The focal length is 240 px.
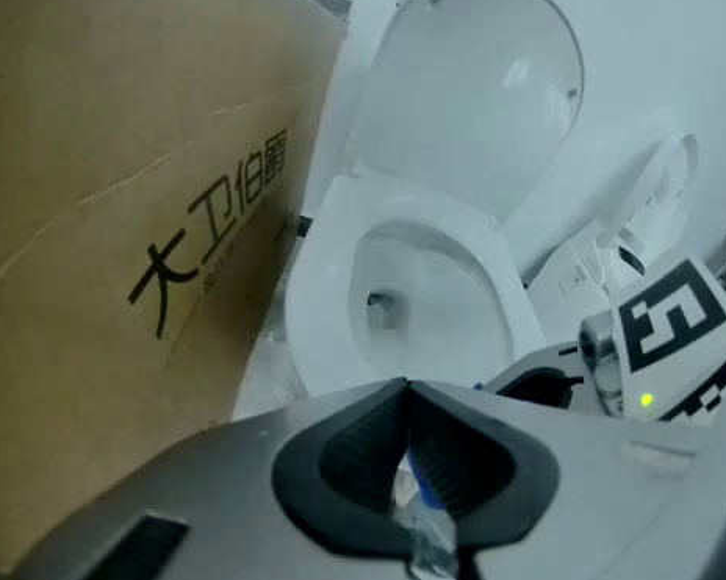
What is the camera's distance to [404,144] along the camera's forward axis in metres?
0.347

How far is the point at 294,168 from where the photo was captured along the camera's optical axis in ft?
1.533

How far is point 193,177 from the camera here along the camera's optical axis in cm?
17.2

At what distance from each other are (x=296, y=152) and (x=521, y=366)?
0.516 metres

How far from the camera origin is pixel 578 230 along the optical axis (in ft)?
2.252

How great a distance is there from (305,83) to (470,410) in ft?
1.584

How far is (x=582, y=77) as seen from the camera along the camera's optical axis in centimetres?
19.6

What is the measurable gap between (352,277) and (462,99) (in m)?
0.327

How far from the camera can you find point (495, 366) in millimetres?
312

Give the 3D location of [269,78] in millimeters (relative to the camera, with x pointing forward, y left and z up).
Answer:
(213, 121, 245)

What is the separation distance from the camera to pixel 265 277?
51.5cm

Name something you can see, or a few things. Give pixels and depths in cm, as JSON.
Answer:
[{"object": "seat", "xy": [315, 318], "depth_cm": 21.9}, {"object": "lid", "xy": [482, 69], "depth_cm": 23.7}]

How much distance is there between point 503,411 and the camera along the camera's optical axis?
0.070 metres

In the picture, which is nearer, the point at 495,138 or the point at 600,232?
the point at 495,138

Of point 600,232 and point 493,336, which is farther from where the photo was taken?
point 600,232

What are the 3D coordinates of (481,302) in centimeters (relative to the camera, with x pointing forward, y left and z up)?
(38.3, -20.6, -2.5)

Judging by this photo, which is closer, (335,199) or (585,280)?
(335,199)

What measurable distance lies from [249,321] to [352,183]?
33.8 cm
